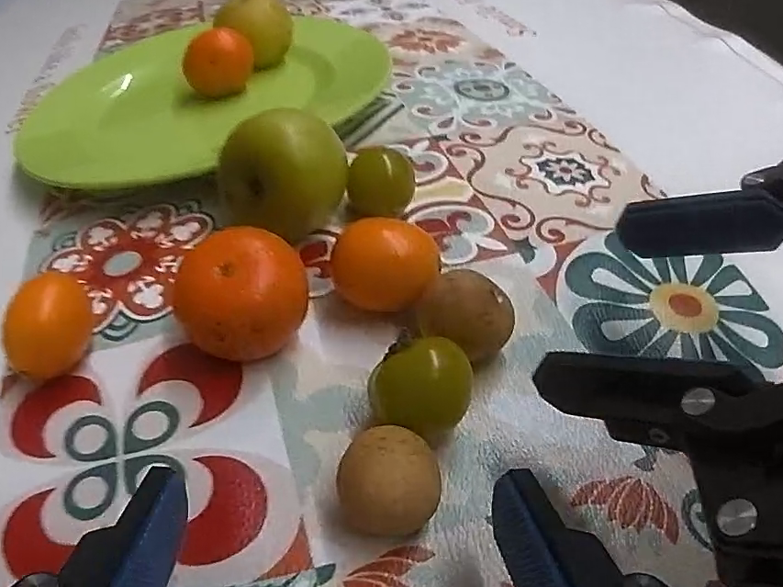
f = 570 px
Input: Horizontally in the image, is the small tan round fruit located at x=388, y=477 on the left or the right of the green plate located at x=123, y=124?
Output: right
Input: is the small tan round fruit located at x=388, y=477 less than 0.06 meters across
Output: yes
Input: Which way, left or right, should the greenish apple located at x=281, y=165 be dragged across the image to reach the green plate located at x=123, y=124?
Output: left
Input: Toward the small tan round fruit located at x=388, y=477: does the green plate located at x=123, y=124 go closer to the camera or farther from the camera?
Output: closer
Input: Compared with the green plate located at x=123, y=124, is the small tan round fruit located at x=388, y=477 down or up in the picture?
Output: down
